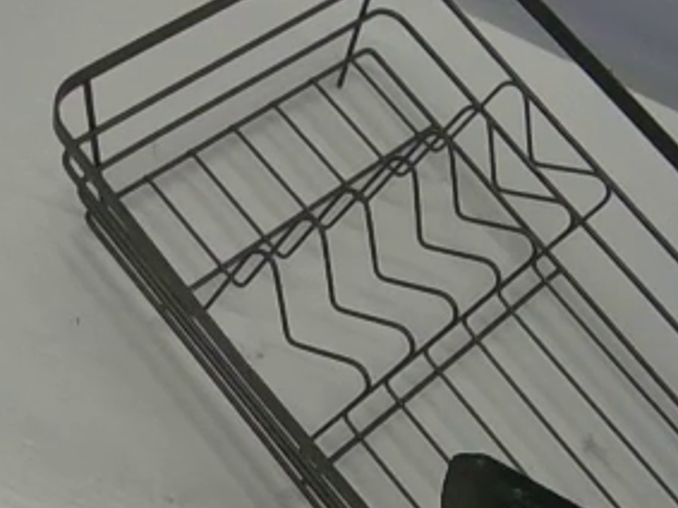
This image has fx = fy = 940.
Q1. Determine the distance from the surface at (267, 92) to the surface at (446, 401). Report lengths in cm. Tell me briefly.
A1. I get 20.2 centimetres.

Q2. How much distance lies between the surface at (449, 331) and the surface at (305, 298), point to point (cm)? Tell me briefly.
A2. They're about 8.1 centimetres apart.

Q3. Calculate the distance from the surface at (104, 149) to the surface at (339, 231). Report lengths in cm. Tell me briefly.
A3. Around 13.5 centimetres, point to point.

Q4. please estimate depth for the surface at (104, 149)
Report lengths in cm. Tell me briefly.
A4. About 50.2 centimetres.

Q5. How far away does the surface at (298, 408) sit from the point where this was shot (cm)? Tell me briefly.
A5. It's roughly 47.3 centimetres from the lens.

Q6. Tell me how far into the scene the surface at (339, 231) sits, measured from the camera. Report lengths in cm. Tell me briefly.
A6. 52.5 centimetres, roughly.

